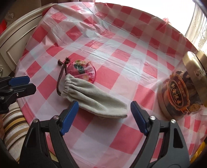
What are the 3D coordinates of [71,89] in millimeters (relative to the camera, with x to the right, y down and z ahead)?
(-61, 17, 137)

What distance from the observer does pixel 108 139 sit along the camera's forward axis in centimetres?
12.0

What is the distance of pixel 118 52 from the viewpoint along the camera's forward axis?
0.873 feet

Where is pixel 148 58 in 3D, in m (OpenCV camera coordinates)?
(0.174, -0.088, 0.272)

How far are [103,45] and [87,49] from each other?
63 mm

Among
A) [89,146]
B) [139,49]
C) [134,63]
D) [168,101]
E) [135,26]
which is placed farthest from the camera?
[135,26]

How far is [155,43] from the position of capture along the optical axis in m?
0.327

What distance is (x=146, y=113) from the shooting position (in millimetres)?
80

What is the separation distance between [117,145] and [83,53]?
0.265 metres

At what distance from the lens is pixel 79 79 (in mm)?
150

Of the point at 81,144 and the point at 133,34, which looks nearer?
the point at 81,144

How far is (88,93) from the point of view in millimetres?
143

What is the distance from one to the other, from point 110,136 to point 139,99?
0.351 ft

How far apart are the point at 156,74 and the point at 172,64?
0.582 feet

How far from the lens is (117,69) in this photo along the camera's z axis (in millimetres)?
216

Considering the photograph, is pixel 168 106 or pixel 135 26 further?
pixel 135 26

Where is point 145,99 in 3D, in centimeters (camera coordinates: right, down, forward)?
(9.8, 4.7, 17.1)

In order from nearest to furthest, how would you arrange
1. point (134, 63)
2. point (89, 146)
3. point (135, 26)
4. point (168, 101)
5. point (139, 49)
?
point (89, 146) → point (168, 101) → point (134, 63) → point (139, 49) → point (135, 26)

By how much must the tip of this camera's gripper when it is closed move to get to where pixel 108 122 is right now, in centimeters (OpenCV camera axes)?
(0.7, 4.5, 0.9)

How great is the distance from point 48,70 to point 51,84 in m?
0.056

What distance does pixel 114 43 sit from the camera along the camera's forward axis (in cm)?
30.1

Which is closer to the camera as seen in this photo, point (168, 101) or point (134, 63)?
point (168, 101)

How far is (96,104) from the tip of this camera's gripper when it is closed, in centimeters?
1.8

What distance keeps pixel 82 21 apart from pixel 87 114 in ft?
1.223

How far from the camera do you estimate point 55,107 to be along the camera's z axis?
5.61 inches

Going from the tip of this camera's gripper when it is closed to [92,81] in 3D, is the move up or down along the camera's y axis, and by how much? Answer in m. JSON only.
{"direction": "up", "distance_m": 0.034}

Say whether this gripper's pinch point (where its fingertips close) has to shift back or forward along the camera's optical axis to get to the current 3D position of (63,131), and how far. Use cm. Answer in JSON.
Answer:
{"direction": "back", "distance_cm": 7.0}
